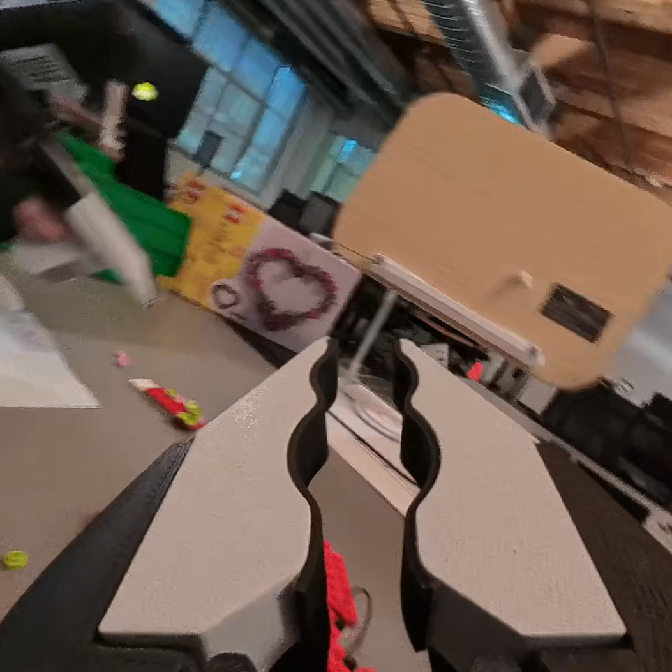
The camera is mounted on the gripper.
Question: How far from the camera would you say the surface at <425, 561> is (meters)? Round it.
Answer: 0.07 meters

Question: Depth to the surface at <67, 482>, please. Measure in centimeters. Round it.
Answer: 26 centimeters

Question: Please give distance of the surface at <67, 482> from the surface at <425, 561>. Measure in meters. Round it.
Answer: 0.24 meters

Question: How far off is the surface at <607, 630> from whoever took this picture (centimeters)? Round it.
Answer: 6 centimeters

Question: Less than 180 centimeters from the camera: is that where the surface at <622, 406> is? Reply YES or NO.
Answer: NO

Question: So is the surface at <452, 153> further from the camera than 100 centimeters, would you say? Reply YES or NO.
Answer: NO

